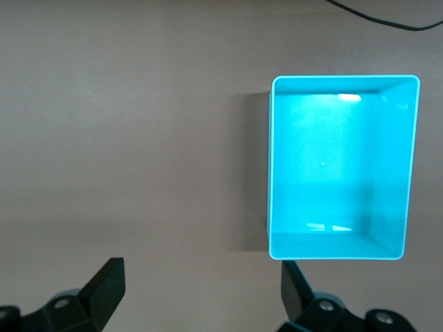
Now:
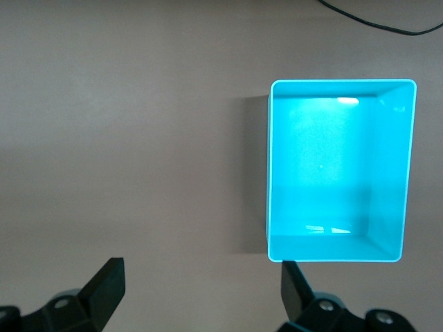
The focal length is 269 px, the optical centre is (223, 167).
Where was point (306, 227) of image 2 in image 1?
[308, 224]
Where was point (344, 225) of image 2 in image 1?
[345, 223]
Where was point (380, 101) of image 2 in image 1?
[382, 98]
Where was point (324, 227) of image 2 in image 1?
[325, 224]
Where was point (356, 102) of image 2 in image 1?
[358, 98]
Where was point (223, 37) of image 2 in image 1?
[224, 33]
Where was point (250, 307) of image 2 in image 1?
[251, 305]
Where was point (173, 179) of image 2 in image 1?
[173, 176]
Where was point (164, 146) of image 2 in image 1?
[164, 143]
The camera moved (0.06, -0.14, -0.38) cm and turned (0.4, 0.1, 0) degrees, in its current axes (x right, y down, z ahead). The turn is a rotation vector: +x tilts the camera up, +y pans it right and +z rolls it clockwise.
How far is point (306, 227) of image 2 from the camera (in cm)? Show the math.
In image 1: (308, 224)
Lens distortion: small
With the camera's turn undone = (308, 224) rotated by (-0.4, -0.1, 0) degrees = (308, 226)
Disparity in x = 308 − 306 = 2 px, too small to triangulate
Estimated depth ≈ 58.3 cm
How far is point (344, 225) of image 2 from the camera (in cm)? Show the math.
In image 1: (345, 223)
Lens distortion: small
With the camera's turn undone = (345, 223) rotated by (-0.4, -0.1, 0) degrees = (345, 225)
Disparity in x = 345 − 344 = 1 px, too small to triangulate
Estimated depth ≈ 58.0 cm
